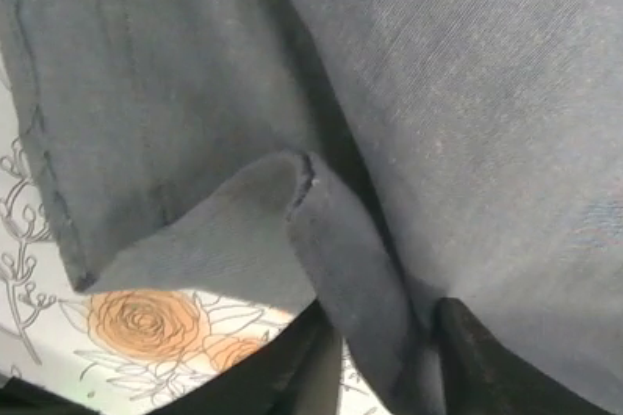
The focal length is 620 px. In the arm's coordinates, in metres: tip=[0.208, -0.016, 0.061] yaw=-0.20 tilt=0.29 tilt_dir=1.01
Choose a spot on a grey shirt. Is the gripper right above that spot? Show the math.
Grey shirt: pixel (362, 277)
Spot straight below the gripper: (389, 308)
Error right in the image ≈ -0.006 m
Error up in the image ≈ 0.014 m
Image right, in the arm's axes = (cos(yaw), sin(yaw)) = (cos(-0.20), sin(-0.20)) = (0.980, -0.199)
Image up, in the arm's axes = (-sin(yaw), cos(yaw)) = (0.199, 0.980)
Move = error right * image right + error up * image up = -0.006 * (0.980, -0.199) + 0.014 * (0.199, 0.980) = (-0.003, 0.015) m
Goal = tip + move = (0.208, -0.016) + (-0.003, 0.015) = (0.205, -0.001) m
Length of the move = sqrt((-0.003)^2 + 0.015^2) = 0.015 m
Lined up (within 0.02 m)? 0.015 < 0.02, so yes
